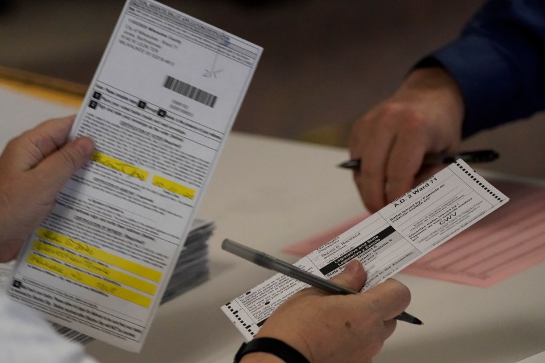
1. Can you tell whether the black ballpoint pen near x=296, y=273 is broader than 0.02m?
No.
